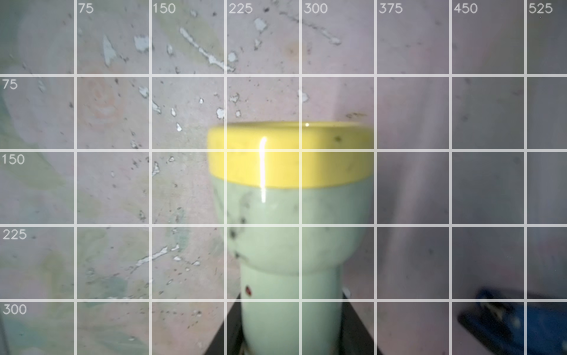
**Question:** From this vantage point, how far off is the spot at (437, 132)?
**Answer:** 14.0 cm

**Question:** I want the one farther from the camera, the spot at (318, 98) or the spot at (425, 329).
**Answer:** The spot at (425, 329)

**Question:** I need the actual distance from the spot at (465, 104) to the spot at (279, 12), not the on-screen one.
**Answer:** 13.7 cm

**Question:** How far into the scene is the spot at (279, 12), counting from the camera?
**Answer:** 12.8 cm

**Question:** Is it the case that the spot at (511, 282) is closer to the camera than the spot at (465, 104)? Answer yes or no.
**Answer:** No

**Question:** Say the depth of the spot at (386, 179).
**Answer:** 14.8 cm

